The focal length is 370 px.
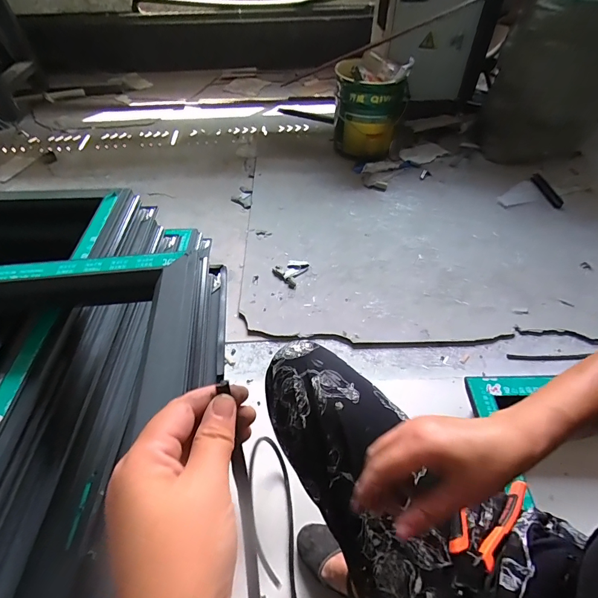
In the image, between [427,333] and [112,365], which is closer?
[112,365]

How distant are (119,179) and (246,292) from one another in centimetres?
97.0

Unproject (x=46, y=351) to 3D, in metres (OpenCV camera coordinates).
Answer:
(-0.283, 0.059, 0.413)

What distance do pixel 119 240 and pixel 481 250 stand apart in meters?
1.146

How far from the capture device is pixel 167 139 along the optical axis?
1914mm

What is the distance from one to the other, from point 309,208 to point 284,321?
57.2 cm

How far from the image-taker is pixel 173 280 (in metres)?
0.392

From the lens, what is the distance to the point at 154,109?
2154mm

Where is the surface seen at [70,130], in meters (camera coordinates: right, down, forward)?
(-1.198, -0.881, 1.929)

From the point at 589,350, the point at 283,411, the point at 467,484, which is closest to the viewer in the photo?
the point at 467,484

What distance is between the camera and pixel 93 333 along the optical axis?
488 mm

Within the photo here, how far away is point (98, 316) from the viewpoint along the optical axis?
49.9 cm

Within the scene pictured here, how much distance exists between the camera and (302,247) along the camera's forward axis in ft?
4.378

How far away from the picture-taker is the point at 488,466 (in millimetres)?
285

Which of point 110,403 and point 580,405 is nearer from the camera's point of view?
point 580,405

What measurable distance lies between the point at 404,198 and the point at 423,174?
19.9 centimetres

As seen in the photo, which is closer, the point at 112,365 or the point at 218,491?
the point at 218,491

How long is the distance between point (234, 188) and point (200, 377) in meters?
1.346

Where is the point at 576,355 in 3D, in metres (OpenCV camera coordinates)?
(0.750, 0.153, 0.995)

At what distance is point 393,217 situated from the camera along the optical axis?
1.419 meters

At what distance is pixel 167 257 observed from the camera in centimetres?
41.3

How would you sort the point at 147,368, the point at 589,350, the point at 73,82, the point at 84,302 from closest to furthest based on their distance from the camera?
the point at 147,368 < the point at 84,302 < the point at 589,350 < the point at 73,82

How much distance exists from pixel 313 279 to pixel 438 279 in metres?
0.404
